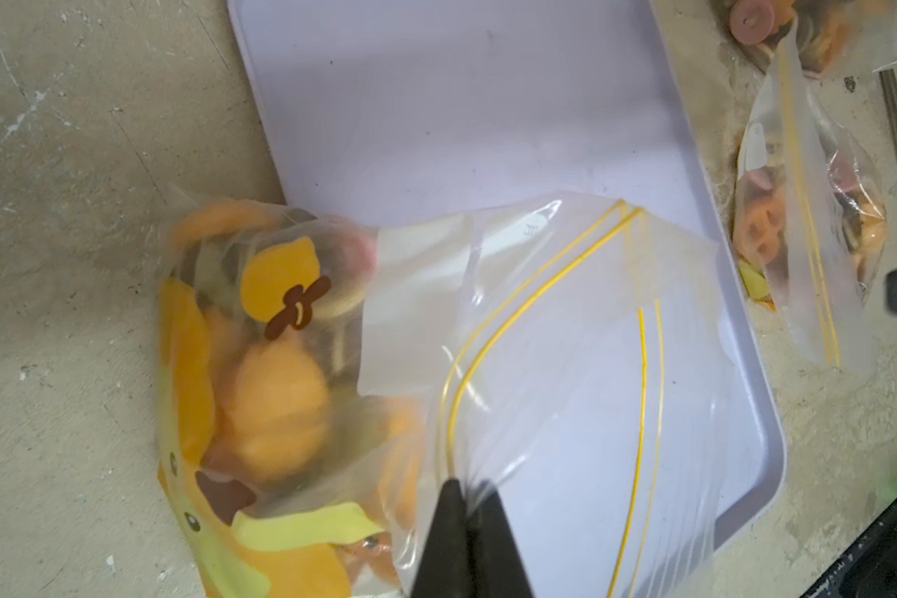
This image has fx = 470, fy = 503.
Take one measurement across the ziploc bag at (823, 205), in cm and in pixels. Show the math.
Physical size: about 10.7 cm
Opposite edges: (734, 197), (885, 212)
Size in pixels = sqrt((885 - 734)^2 + (212 - 197)^2) = 152 px
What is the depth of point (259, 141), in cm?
22.8
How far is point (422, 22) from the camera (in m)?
0.27
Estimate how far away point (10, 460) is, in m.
0.18
